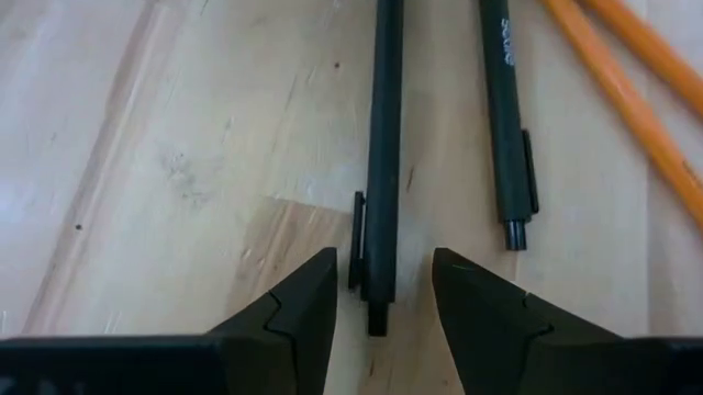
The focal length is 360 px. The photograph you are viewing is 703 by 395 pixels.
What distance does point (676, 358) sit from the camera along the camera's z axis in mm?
35

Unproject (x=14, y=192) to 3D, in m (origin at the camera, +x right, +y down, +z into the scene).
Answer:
(-0.109, -0.003, 0.113)

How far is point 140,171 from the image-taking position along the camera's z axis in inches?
4.59

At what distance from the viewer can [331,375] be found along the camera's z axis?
10.4 cm

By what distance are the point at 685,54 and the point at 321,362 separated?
6.80 inches

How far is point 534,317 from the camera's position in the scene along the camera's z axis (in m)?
0.06

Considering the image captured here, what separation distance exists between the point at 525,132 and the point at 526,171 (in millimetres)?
15

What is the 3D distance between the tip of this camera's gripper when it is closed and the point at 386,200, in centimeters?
1.9

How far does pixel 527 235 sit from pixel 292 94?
0.09 m

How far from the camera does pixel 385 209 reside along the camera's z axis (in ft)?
0.36

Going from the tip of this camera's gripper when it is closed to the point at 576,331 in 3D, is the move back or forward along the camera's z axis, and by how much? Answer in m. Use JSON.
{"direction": "back", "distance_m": 0.051}

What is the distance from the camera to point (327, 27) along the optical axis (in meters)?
0.13

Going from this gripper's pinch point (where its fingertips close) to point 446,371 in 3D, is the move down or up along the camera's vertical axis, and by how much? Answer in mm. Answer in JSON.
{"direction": "down", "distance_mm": 32}

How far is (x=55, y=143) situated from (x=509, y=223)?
0.498 ft

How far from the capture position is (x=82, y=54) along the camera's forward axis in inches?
4.95

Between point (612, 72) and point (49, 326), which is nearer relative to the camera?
point (49, 326)

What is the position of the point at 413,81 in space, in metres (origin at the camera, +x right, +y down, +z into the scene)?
(0.021, -0.043, 0.128)

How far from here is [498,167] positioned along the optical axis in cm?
11.7

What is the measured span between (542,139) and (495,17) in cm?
4.7

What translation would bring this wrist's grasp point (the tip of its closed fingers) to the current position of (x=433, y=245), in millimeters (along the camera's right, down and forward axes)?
(15, -5, 5)

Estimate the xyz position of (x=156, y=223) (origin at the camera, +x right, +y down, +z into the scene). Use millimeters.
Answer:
(-63, 7, 113)

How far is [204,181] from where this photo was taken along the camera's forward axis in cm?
11.7

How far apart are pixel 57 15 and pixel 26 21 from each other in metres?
0.01
